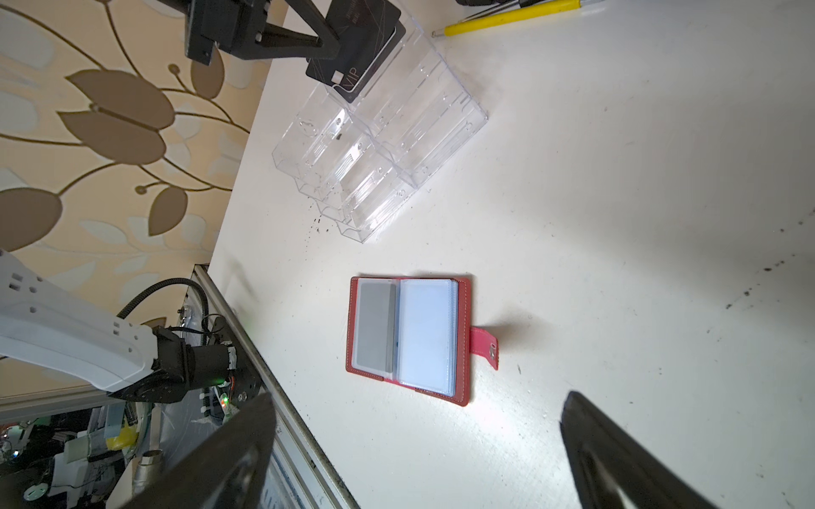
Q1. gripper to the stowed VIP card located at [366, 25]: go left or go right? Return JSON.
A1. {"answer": "left"}

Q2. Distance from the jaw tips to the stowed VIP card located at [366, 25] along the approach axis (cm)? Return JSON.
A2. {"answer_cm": 24.2}

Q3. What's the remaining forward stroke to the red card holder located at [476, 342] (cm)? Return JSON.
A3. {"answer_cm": 12.4}

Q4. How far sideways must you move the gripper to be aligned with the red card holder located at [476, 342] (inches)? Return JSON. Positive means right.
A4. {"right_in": 2.1}

